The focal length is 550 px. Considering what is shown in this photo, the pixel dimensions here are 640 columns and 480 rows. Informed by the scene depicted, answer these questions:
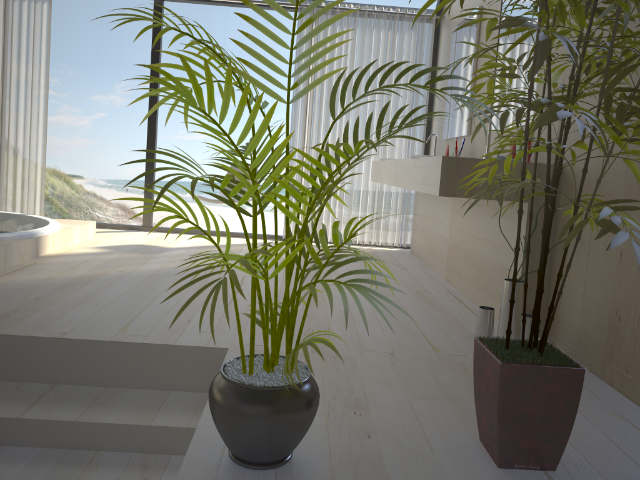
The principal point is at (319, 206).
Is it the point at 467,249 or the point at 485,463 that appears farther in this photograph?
the point at 467,249

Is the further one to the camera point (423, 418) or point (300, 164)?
point (423, 418)

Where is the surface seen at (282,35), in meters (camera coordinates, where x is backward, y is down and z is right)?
(-14.95, -4.63, -1.00)

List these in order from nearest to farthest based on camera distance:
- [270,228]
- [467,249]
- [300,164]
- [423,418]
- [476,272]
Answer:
[300,164] < [423,418] < [476,272] < [467,249] < [270,228]

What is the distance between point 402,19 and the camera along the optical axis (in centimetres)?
480

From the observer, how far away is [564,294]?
2.32 m

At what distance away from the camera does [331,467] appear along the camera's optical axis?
1.27m

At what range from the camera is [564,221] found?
2361 millimetres

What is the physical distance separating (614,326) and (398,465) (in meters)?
1.08

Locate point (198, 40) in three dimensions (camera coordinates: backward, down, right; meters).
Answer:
(-1.15, -0.35, -0.25)

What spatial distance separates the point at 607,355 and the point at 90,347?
186cm

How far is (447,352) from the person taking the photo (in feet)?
7.11

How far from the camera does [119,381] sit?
6.63 feet

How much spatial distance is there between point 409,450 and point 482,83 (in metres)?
1.01

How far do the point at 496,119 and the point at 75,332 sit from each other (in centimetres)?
253

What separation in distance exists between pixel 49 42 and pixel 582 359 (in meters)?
4.65

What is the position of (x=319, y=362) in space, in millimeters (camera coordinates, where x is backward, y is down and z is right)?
(-1951, 550, -3)

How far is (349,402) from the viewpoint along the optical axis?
164cm

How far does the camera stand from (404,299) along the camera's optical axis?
3.04 m

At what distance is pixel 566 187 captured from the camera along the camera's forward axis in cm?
237

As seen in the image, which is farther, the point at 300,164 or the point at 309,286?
the point at 309,286

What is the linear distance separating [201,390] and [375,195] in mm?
3119

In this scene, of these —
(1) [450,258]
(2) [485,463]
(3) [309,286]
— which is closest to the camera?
(3) [309,286]
